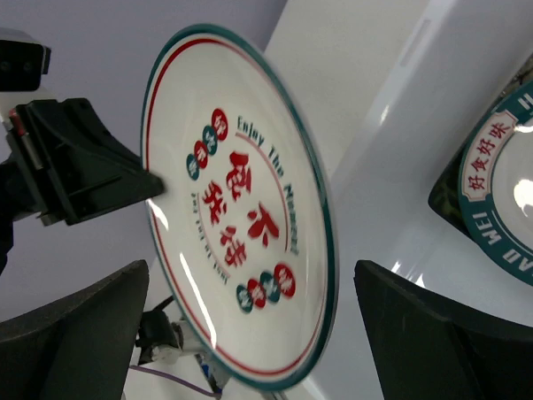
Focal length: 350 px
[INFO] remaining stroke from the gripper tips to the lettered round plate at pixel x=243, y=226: 3.6 cm
